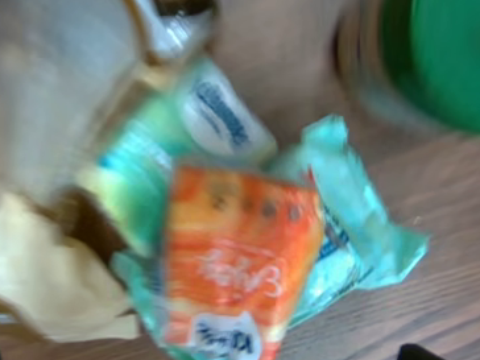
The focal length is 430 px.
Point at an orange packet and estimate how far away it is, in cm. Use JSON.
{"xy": [245, 218], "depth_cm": 14.3}
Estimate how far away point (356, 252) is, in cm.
17.1
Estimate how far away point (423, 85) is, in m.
0.11
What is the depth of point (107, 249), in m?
0.20
